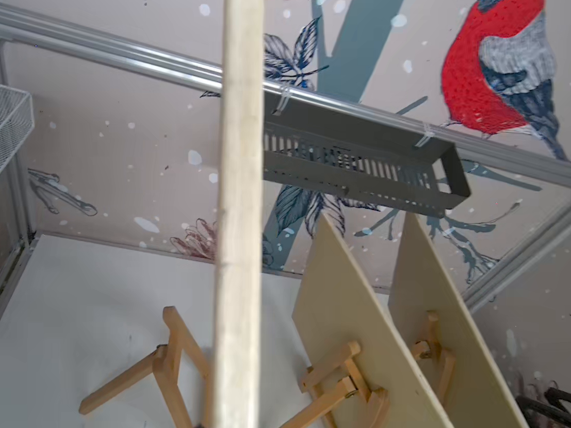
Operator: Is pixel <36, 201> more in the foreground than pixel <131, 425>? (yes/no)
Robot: no
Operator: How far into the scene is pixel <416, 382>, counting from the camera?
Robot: 15.3 inches
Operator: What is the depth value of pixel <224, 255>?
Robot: 2.6 inches
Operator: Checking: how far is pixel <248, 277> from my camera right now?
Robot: 2.6 inches
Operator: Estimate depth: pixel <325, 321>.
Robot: 22.2 inches
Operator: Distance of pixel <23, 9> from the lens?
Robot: 18.9 inches
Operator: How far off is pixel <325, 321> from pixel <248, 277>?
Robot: 20.6 inches
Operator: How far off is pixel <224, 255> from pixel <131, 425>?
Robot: 23.3 inches
